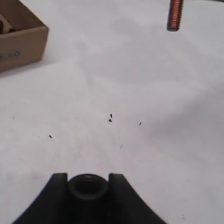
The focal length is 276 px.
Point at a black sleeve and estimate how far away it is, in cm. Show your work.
Location: (87, 213)
Opposite edges: (68, 217), (107, 218)
Apparent size = √((107 - 68)² + (218 - 217)²) = 39 px
True size ≈ 1.5 cm
Distance = focal length × true size / apparent size = 276 × 1.5 / 39 = 10.6 cm
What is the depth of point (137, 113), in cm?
36.3
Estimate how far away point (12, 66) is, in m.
0.341
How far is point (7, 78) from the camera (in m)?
0.333
